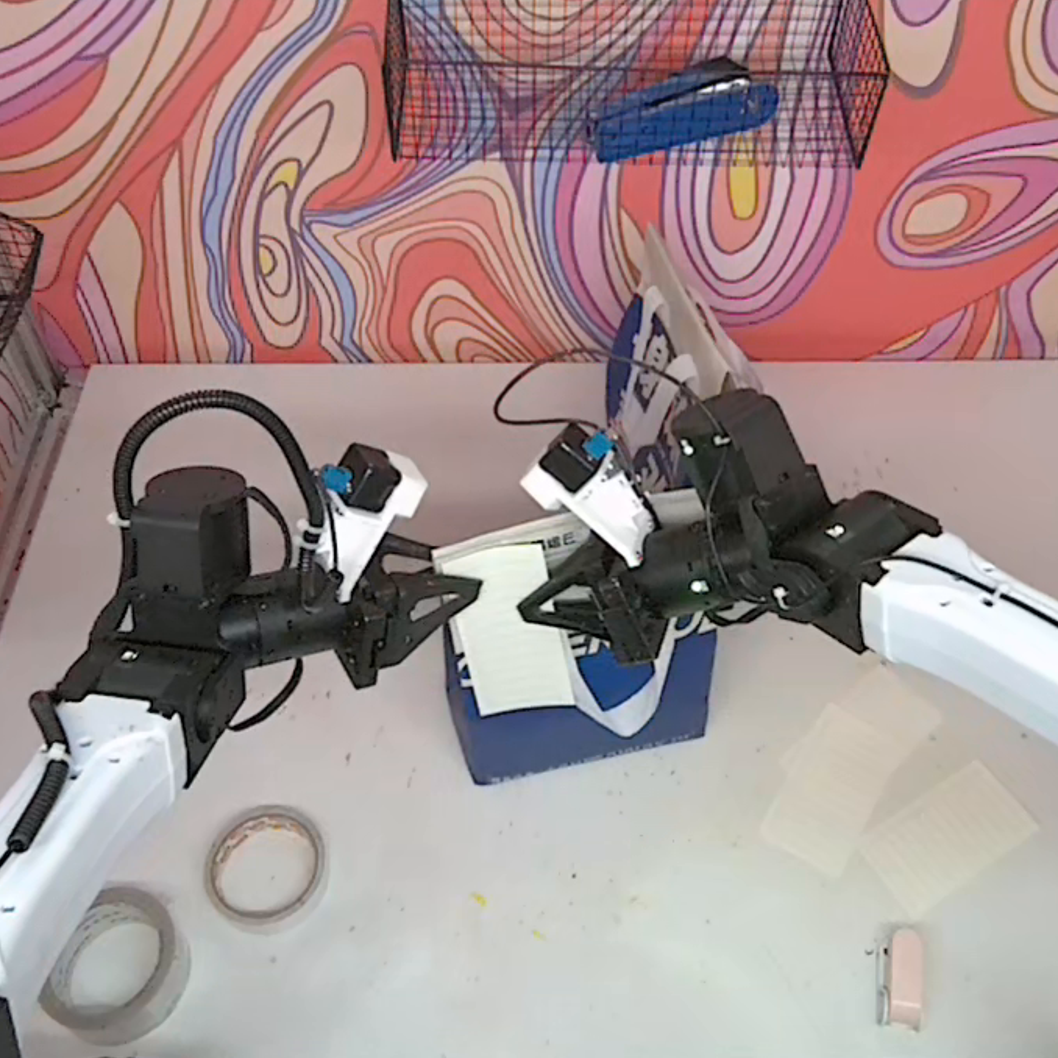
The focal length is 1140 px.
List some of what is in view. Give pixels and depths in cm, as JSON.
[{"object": "pink white mini stapler", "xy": [905, 947], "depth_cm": 82.0}, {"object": "blue stapler in basket", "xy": [706, 102], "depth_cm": 90.8}, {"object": "clear tape roll", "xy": [124, 972], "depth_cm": 83.3}, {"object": "beige tape roll", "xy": [266, 865], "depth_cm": 89.0}]
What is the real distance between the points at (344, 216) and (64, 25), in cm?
28.9
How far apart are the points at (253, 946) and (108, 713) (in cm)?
36.6
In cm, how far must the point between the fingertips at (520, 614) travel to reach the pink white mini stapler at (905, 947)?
36.8
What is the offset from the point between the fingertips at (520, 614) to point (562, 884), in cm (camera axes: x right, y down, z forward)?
3.1, 21.9, 9.2
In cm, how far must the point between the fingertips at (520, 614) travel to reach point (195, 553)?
24.5
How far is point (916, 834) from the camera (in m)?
0.909
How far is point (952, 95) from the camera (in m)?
1.028
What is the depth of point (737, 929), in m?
0.863
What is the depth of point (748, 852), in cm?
90.2
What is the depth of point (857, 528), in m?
0.634
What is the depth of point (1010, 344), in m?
1.253
